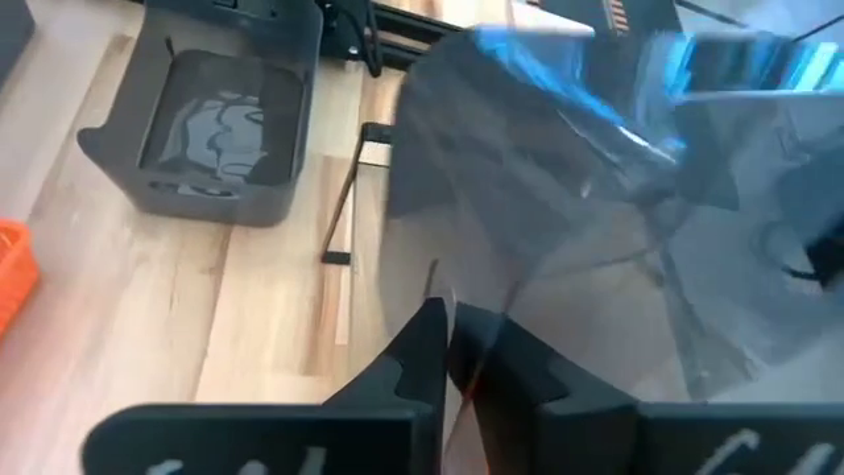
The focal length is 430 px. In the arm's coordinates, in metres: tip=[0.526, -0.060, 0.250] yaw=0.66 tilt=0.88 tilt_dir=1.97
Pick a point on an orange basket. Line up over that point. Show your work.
Orange basket: pixel (21, 281)
Where the gripper would land: (332, 412)
Error right in the picture ≈ -0.210 m
Error up in the picture ≈ 0.068 m
Picture right, in the arm's axes = (cos(yaw), sin(yaw)) = (cos(0.66), sin(0.66)) = (0.790, 0.613)
Picture up, in the arm's axes = (-sin(yaw), cos(yaw)) = (-0.613, 0.790)
Move = error right × picture right + error up × picture up = -0.210 × (0.790, 0.613) + 0.068 × (-0.613, 0.790) = (-0.208, -0.075) m
Target = tip + move = (0.526, -0.060) + (-0.208, -0.075) = (0.318, -0.135) m
Length of the move = √((-0.208)² + (-0.075)²) = 0.221 m
Already lined up (within 0.02 m)? 0.221 ≥ 0.02, so no
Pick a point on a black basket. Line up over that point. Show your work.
Black basket: pixel (198, 143)
Where the gripper would land: (332, 412)
Error right in the picture ≈ -0.140 m
Error up in the picture ≈ 0.215 m
Picture right, in the arm's axes = (cos(yaw), sin(yaw)) = (cos(0.66), sin(0.66)) = (0.790, 0.613)
Picture up, in the arm's axes = (-sin(yaw), cos(yaw)) = (-0.613, 0.790)
Move = error right × picture right + error up × picture up = -0.140 × (0.790, 0.613) + 0.215 × (-0.613, 0.790) = (-0.242, 0.084) m
Target = tip + move = (0.526, -0.060) + (-0.242, 0.084) = (0.284, 0.024) m
Length of the move = √((-0.242)² + 0.084²) = 0.256 m
Already lined up (within 0.02 m)? 0.256 ≥ 0.02, so no
